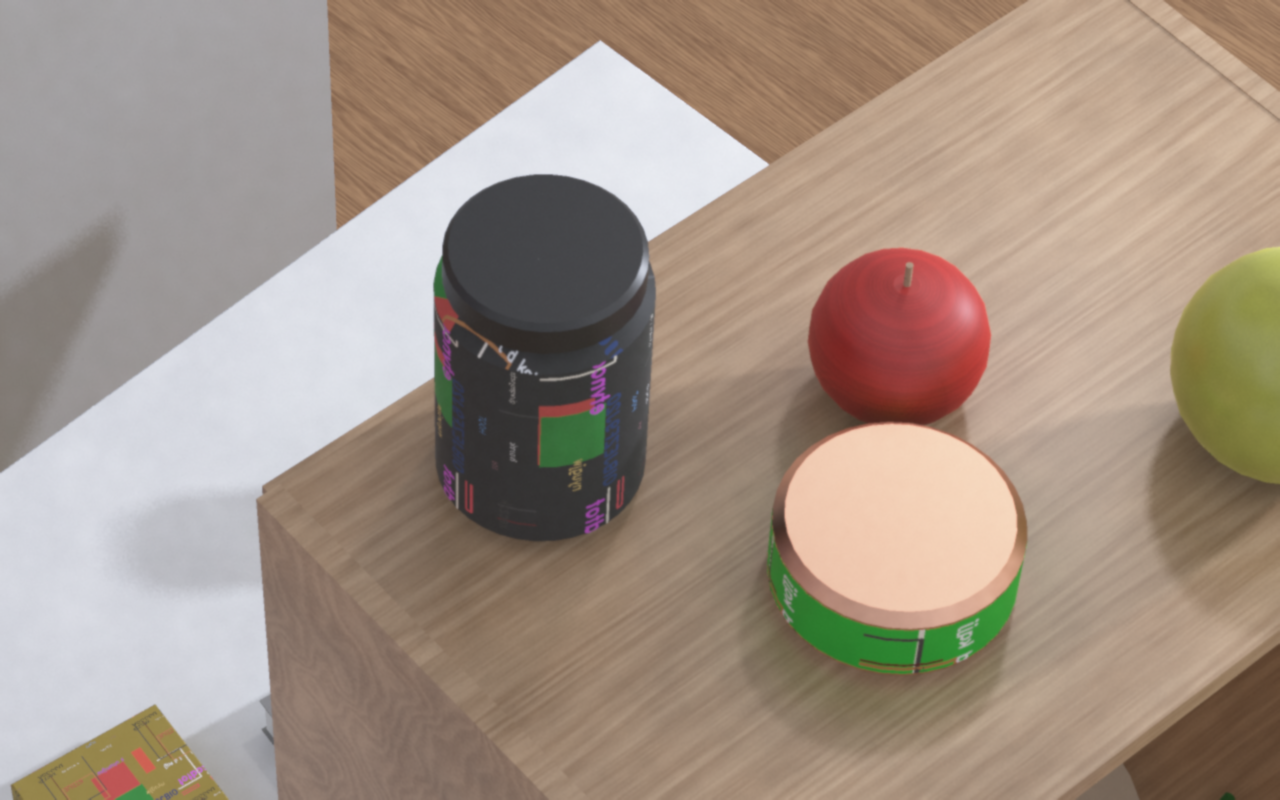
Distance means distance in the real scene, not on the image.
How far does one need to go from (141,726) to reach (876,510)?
0.65 m

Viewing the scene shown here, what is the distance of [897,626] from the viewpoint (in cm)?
122.5

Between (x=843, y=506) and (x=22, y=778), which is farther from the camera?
(x=22, y=778)

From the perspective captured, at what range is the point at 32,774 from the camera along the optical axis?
1.78 metres

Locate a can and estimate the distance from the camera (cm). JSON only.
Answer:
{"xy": [896, 548], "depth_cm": 124.0}

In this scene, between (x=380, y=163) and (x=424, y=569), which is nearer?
(x=424, y=569)

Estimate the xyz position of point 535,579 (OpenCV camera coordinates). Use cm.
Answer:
(-3.5, 6.0, 127.0)

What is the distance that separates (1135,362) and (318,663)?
12.10 inches

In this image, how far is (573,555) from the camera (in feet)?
4.19

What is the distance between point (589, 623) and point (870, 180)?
22.5 cm

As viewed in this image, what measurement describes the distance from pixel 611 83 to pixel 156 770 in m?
0.52

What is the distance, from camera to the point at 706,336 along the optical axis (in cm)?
133.8

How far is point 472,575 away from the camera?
127.0 cm

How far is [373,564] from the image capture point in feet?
4.17

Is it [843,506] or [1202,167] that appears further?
[1202,167]

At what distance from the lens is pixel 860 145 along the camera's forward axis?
1.40 m

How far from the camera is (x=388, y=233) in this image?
2.03m

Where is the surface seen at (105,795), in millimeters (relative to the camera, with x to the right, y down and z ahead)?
(-251, 186, 1776)
